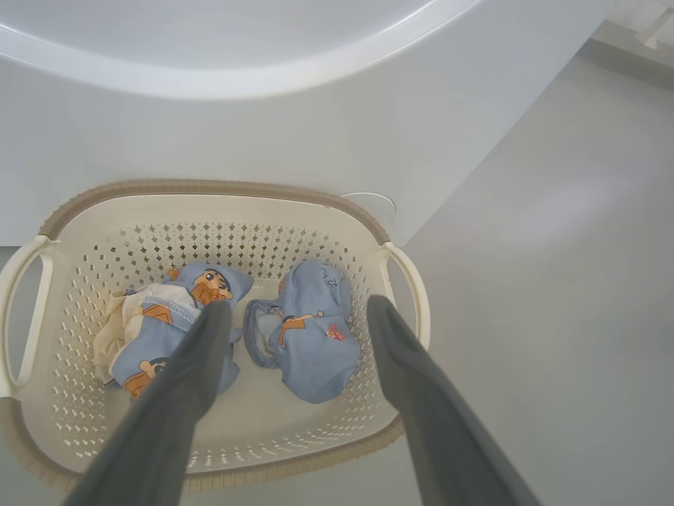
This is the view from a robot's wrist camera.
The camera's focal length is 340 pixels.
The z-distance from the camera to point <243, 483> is 19.9 cm.
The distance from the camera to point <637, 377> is 54.6 cm.
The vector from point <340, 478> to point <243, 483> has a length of 17.3 cm.
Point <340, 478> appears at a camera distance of 33.6 cm.
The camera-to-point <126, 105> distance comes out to 22.6 cm.
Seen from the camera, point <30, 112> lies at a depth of 21.2 cm.
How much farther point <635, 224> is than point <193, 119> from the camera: 54.3 cm.
